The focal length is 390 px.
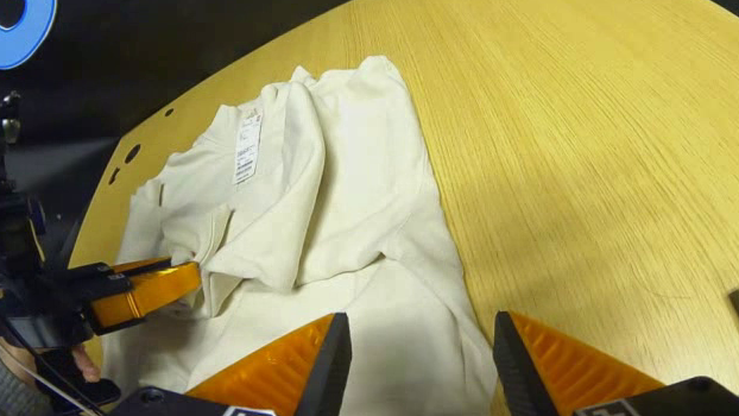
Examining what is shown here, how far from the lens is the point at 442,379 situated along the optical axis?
0.199 metres

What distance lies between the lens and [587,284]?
0.196m

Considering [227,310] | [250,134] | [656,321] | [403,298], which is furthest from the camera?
[250,134]

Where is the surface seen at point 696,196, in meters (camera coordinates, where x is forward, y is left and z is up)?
(0.177, -0.207, -0.001)

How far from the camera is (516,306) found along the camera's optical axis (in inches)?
8.39

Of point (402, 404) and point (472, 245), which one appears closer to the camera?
point (402, 404)

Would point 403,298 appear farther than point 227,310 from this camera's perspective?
No

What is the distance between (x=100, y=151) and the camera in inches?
31.93

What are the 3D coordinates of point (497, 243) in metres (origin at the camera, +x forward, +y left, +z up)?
(0.243, -0.084, -0.028)

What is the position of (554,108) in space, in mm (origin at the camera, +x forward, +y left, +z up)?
(274, -150, 89)

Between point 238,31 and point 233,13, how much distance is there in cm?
4.7

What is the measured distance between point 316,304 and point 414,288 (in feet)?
0.287

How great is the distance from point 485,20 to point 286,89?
0.931 feet

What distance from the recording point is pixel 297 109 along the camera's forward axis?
1.162 ft

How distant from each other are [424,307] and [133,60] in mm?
758

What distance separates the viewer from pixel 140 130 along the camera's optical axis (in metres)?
0.780

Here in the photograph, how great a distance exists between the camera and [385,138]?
34.5cm

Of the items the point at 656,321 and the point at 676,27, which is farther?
the point at 676,27

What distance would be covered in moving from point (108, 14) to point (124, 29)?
5.0 centimetres

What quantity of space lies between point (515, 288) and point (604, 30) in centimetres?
29.7

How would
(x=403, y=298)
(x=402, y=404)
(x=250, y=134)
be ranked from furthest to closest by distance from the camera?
(x=250, y=134)
(x=403, y=298)
(x=402, y=404)

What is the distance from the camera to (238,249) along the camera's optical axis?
27.9 centimetres

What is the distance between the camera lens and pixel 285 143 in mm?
382
